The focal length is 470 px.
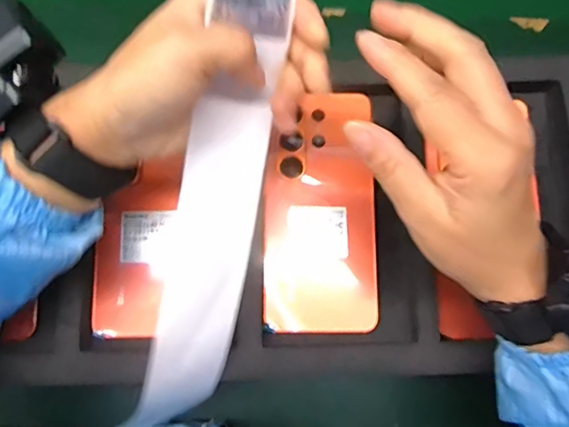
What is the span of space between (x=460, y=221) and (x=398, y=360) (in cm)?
14.3

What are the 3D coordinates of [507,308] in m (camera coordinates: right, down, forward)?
(0.107, 0.045, 0.225)

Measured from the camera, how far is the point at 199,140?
26.3cm

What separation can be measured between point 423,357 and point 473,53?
19.6 centimetres

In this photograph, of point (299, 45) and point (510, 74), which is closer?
point (299, 45)

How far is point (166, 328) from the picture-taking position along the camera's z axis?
269 millimetres

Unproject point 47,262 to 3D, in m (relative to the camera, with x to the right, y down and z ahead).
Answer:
(-0.119, 0.024, 0.238)

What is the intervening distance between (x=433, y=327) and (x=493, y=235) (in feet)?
0.402

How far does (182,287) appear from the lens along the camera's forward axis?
0.271 meters

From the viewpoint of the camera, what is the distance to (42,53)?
222mm

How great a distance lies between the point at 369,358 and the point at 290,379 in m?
0.077

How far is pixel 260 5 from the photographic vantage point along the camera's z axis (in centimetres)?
22.2

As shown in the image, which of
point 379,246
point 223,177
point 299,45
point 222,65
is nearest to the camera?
point 222,65

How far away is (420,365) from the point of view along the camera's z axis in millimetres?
309

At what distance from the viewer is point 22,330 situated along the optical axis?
309 mm

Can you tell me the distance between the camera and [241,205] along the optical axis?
0.273 metres

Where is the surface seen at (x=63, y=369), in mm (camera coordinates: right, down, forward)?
(-141, 100, 301)

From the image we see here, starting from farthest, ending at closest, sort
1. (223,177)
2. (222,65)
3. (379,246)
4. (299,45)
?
(379,246) → (223,177) → (299,45) → (222,65)

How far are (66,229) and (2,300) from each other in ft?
0.156

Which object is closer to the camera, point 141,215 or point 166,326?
point 166,326

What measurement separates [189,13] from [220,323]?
0.554ft

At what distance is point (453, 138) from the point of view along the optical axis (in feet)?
0.635
